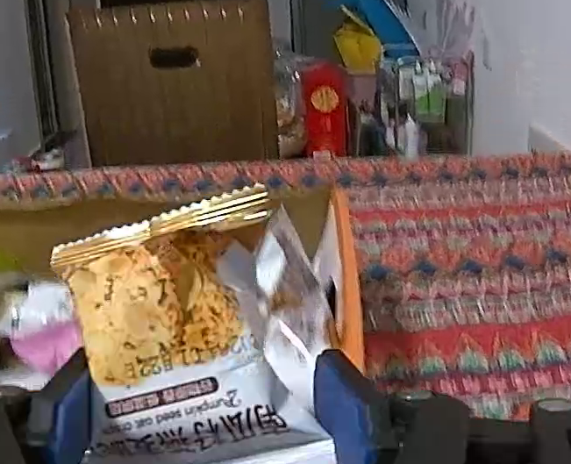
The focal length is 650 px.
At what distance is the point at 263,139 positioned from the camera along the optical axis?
1261 millimetres

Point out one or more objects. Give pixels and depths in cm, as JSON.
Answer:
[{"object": "seeded oat crisp", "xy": [174, 323], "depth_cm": 13.0}]

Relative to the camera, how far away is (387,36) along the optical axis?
259.5cm

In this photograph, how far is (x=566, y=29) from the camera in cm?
127.5

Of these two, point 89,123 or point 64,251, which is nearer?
point 64,251

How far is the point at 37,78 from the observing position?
3467mm

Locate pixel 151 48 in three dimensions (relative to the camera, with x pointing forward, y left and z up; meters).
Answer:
(1.179, 0.249, 0.345)

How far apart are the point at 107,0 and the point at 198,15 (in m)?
3.756

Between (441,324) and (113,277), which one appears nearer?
(113,277)

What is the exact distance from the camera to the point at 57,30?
377.1 cm

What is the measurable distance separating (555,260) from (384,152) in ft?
5.657

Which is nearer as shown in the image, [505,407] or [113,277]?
[113,277]

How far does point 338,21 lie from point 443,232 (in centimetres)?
260.9

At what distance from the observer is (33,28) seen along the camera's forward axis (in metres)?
3.393

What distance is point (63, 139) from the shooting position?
3802 millimetres

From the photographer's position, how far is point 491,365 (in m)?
0.352

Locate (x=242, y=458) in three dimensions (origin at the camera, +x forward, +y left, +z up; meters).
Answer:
(0.128, 0.008, -0.046)

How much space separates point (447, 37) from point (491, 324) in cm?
205.6
